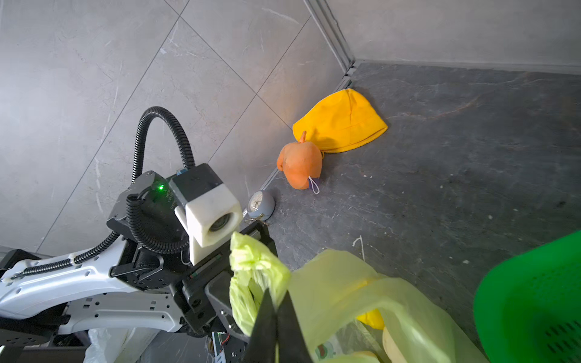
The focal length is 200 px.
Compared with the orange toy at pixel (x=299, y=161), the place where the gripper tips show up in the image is lower.
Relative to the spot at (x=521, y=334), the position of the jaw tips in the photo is higher.
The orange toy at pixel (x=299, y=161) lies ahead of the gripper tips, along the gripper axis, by 396 mm.
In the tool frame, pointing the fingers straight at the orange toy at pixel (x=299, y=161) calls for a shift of 41 mm right and 91 mm down.
